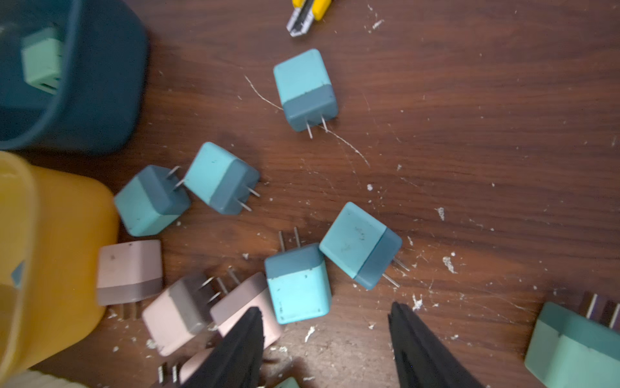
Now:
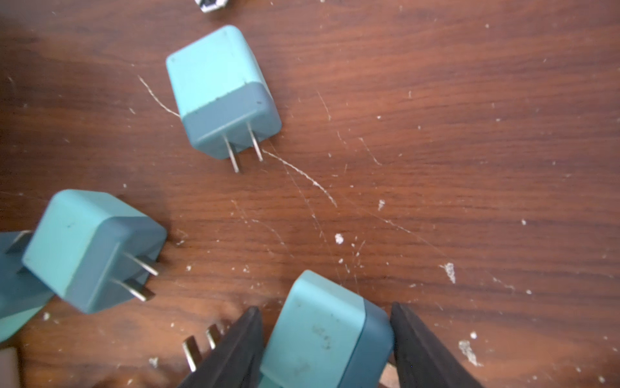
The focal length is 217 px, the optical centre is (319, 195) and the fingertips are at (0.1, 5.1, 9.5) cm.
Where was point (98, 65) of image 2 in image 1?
[218, 66]
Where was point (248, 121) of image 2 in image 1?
[321, 108]
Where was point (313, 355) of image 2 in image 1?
[353, 242]
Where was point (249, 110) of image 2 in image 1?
[324, 101]
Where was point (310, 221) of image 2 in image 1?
[351, 175]
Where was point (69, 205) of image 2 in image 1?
[212, 150]
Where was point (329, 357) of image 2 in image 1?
[363, 244]
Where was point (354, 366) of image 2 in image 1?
[376, 252]
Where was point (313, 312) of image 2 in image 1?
[356, 219]
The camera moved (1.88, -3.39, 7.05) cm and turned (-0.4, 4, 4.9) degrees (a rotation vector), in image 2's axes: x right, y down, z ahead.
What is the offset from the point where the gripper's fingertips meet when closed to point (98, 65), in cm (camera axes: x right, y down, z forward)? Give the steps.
Same point in image 1: (218, 66)
Lens distortion: small
Without the rotation = (218, 66) rotated by (0.4, -4, -4.9) degrees = (187, 69)
Shift in x = 187 - 98 = 89 px
Pixels from centre = 187 - 319 = -132 px
Depth = (focal length × move right - pixels from centre × move ahead) / shift = (217 × 1.88 - (-132) × 7.05) / 89 = (407.96 - (-930.6)) / 89 = 1338.56 / 89 = 15.0 cm
Right of the camera ≈ -15.4 cm
Down from the camera ≈ -8.3 cm
From the fingertips = (right, down, depth) - fingertips = (-15.4, -8.3, 15.0) - (0.1, 5.1, 9.5) = (-15.5, -13.4, 5.5) cm
Between the fingers? no
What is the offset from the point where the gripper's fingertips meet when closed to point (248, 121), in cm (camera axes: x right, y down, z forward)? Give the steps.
Same point in image 1: (321, 108)
Lens distortion: small
Without the rotation = (321, 108) rotated by (0.4, -4, -4.9) degrees = (298, 107)
Shift in x = 298 - 248 = 50 px
Pixels from centre = 298 - 319 = -21 px
Depth = (focal length × move right - pixels from centre × move ahead) / shift = (217 × 1.88 - (-21) × 7.05) / 50 = (407.96 - (-148.05)) / 50 = 556.01 / 50 = 11.1 cm
Right of the camera ≈ -3.7 cm
Down from the camera ≈ -3.6 cm
From the fingertips = (right, down, depth) - fingertips = (-3.7, -3.6, 11.1) - (0.1, 5.1, 9.5) = (-3.8, -8.7, 1.6) cm
Between the fingers? no
